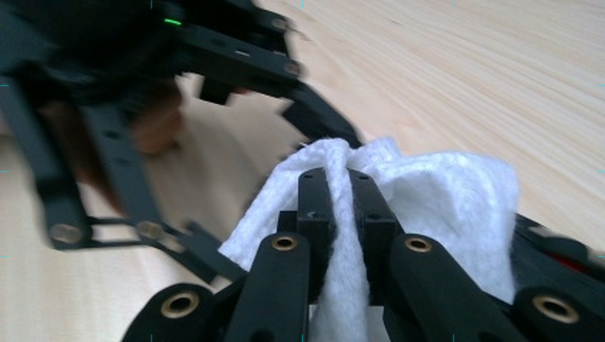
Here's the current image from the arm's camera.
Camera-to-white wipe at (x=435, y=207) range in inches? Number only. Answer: 3.9
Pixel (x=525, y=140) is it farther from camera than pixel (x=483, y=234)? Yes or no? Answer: Yes
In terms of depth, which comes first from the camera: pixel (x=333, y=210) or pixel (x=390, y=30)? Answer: pixel (x=333, y=210)
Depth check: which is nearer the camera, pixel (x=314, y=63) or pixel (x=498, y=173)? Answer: pixel (x=498, y=173)
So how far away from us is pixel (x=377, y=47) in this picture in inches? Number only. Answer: 10.2
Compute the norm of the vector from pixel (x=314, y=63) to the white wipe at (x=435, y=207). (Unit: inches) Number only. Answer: 7.3
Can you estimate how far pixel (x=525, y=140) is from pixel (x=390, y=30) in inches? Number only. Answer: 6.0
